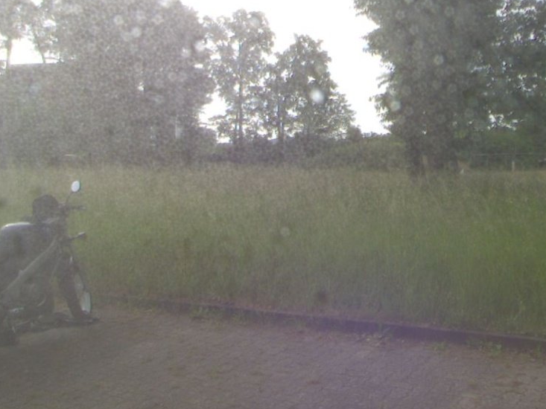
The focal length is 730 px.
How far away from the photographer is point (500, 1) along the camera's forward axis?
2889 centimetres

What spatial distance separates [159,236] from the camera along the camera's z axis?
833cm

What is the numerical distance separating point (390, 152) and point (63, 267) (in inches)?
2932

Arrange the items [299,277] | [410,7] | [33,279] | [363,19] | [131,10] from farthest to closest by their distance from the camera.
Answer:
[131,10]
[363,19]
[410,7]
[299,277]
[33,279]

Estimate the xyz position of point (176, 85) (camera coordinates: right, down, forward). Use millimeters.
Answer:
(-7359, -8761, 55446)

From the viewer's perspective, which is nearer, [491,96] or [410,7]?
[410,7]

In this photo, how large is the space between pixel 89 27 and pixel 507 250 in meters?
53.9

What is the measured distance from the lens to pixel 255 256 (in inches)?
301

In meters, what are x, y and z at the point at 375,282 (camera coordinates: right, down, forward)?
(0.98, 0.71, 7.02)

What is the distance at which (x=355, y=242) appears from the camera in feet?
25.0

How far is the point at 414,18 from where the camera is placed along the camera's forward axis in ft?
65.5

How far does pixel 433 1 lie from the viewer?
67.5ft

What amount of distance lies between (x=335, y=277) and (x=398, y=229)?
2.85 ft

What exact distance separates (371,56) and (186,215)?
22.9 m

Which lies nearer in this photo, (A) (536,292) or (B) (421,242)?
(A) (536,292)

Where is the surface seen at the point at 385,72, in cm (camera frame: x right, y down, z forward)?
(476, -537, 3075)

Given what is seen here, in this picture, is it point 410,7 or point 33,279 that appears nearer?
point 33,279

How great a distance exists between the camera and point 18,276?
20.2 feet

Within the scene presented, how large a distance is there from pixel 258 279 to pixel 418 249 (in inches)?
63.1

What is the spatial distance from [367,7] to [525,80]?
690 cm

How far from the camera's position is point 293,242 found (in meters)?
8.05

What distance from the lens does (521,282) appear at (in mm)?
6534

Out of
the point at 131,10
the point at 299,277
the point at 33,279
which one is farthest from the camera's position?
the point at 131,10
